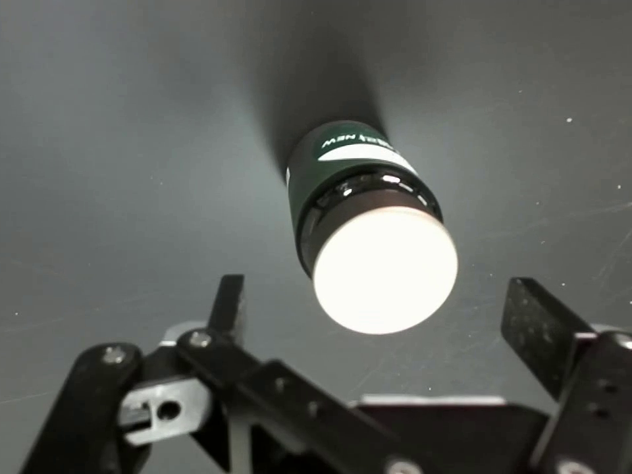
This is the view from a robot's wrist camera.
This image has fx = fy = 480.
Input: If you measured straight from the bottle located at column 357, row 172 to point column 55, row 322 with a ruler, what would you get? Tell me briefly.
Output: Looks like 236 mm.
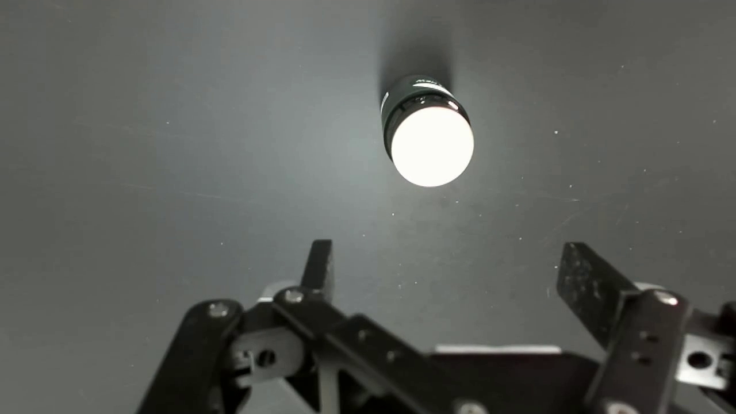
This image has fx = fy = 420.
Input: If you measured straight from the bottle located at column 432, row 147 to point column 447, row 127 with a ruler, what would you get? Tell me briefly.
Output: Looks like 16 mm.
